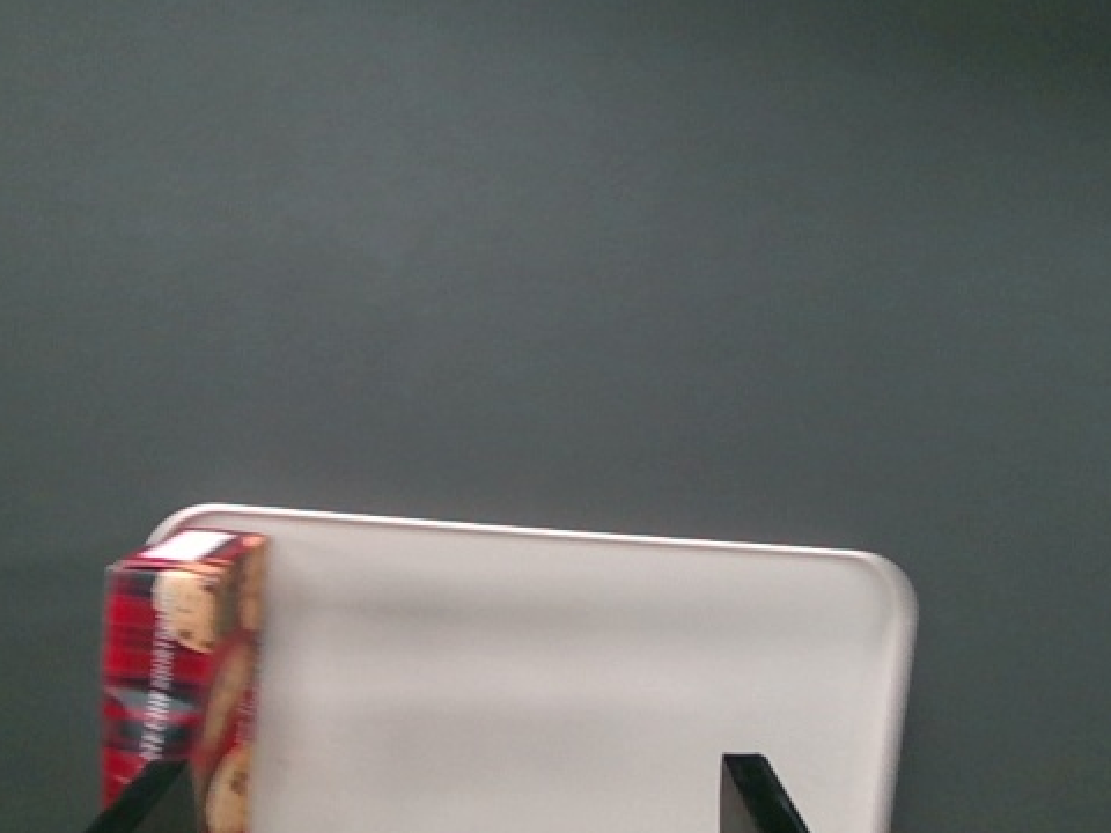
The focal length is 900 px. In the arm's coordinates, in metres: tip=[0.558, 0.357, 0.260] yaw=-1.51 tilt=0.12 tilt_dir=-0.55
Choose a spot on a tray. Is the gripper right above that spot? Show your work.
Tray: at (558, 760)
Where the gripper would land: (450, 550)
Error right in the picture ~ 0.050 m
Error up in the picture ~ -0.104 m
Picture right, in the arm's axes = (cos(yaw), sin(yaw)) = (cos(-1.51), sin(-1.51)) = (0.061, -0.998)
Picture up, in the arm's axes = (-sin(yaw), cos(yaw)) = (0.998, 0.061)
Move = error right * picture right + error up * picture up = 0.050 * (0.061, -0.998) + (-0.104) * (0.998, 0.061) = (-0.101, -0.056) m
Goal = tip + move = (0.558, 0.357) + (-0.101, -0.056) = (0.457, 0.301) m
Length of the move = sqrt((-0.101)**2 + (-0.056)**2) = 0.115 m
Lined up (within 0.02 m)? 0.115 >= 0.02, so no
